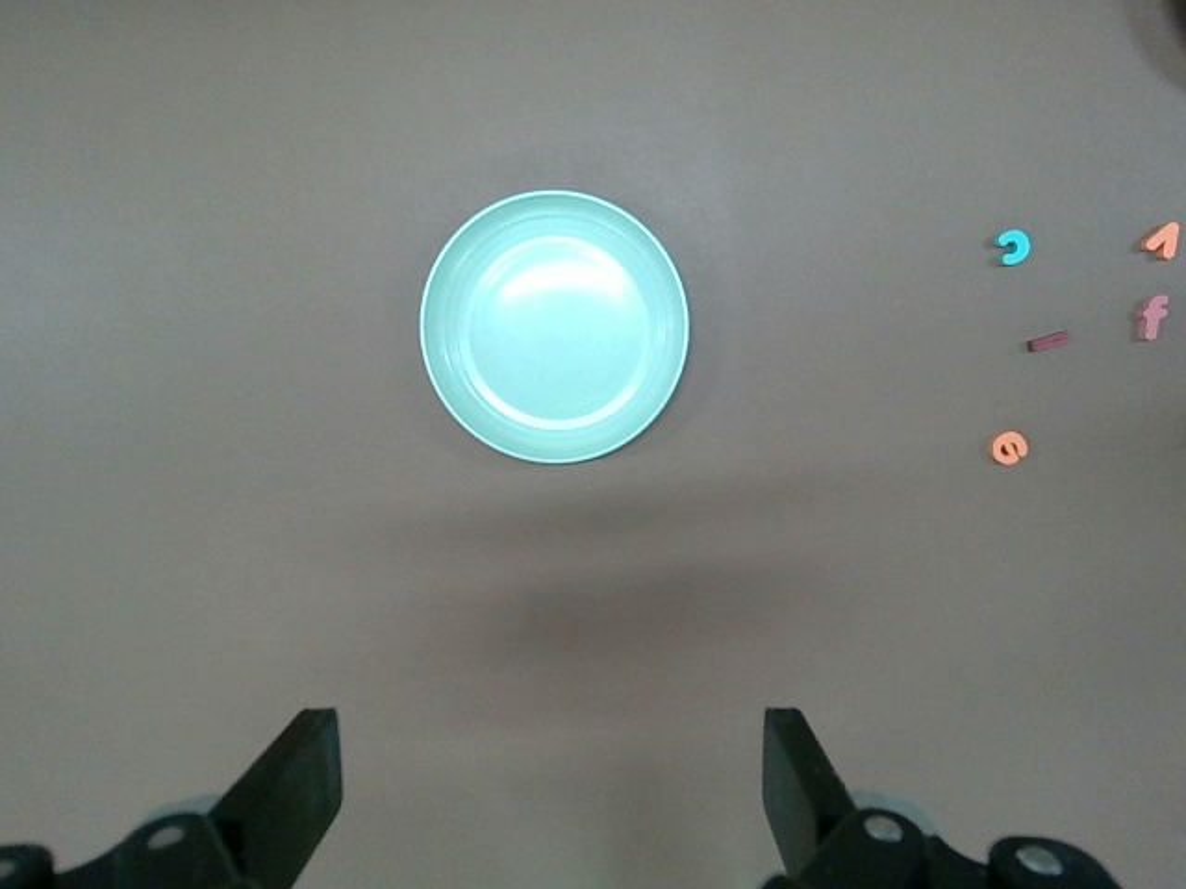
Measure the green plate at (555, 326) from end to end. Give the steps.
Actual size: about 19.7 cm
Edges: (555, 191), (555, 463)
Size in the image = 463 - 191 = 272 px
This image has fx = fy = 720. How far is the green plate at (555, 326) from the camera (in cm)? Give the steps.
Distance from the camera = focal length * actual size / size in the image = 720 * 19.7 / 272 = 52.1 cm
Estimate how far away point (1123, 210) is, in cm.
52.7
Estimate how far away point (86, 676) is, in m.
0.597
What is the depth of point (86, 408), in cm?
56.2
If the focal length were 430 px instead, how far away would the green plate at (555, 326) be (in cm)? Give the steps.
Distance from the camera = focal length * actual size / size in the image = 430 * 19.7 / 272 = 31.1 cm
